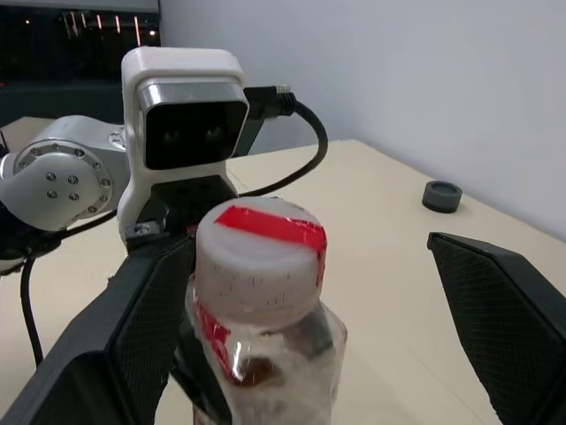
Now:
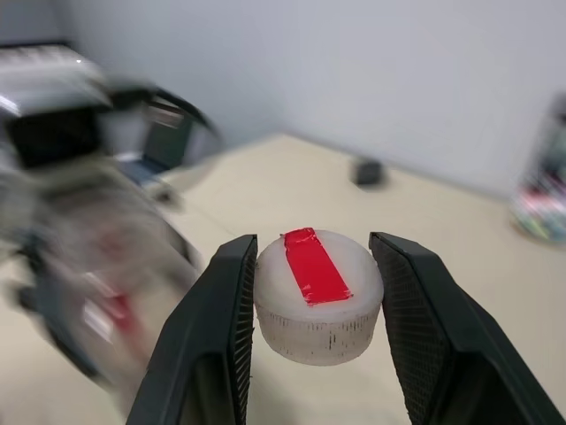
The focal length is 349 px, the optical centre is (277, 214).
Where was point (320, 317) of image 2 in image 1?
moved
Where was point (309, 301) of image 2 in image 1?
moved
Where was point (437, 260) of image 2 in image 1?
on the gripper
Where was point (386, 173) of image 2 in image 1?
[461, 204]
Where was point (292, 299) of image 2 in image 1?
moved
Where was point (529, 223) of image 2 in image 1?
out of view
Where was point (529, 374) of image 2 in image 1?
on the gripper
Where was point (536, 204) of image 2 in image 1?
out of view
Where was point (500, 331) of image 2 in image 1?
on the gripper
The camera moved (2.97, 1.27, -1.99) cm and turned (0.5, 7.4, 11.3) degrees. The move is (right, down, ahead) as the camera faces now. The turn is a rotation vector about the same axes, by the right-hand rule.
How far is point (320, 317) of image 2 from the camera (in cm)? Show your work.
Same point in image 1: it moved, so can't triangulate
Depth by eye ≈ 7.7 cm
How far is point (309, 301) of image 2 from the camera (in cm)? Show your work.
Same point in image 1: it moved, so can't triangulate
Depth by eye ≈ 8.0 cm
